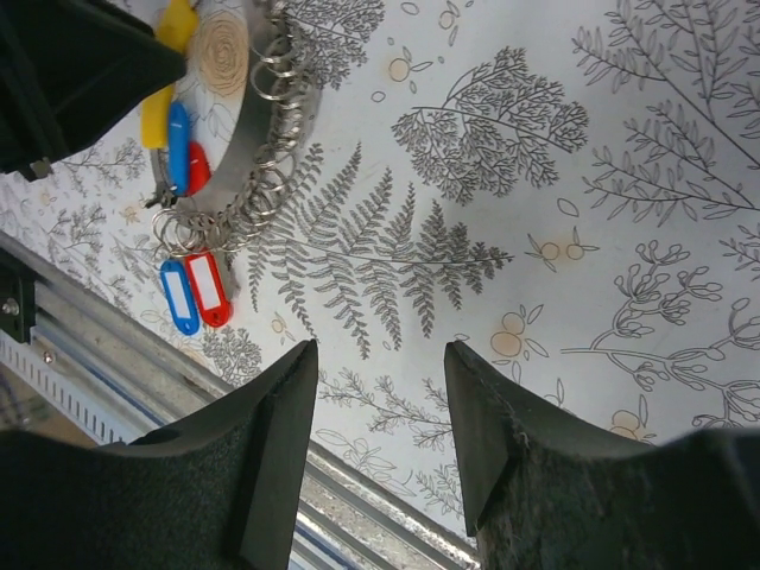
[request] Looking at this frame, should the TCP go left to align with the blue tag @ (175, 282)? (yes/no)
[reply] yes
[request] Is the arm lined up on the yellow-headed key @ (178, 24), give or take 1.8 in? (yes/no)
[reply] no
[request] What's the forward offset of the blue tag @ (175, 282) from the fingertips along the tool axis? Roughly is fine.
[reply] 9 cm
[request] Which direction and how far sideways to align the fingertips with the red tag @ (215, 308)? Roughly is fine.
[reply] left by 10 cm
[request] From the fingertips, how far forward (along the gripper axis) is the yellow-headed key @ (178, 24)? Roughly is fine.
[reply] 17 cm
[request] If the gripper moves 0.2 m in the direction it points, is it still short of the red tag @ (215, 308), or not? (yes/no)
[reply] no
